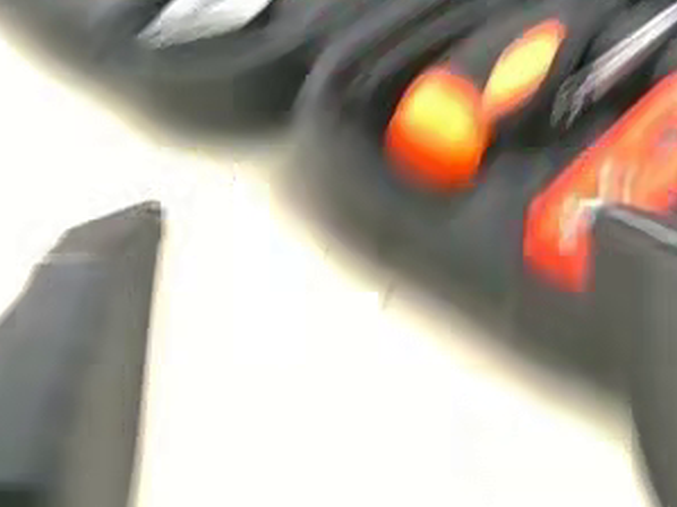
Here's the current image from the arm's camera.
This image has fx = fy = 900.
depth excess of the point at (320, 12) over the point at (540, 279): 2 inches
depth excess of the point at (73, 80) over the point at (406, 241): 2 inches
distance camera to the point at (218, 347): 7 inches
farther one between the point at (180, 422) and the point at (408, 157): The point at (408, 157)
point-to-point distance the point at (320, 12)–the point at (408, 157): 2 inches
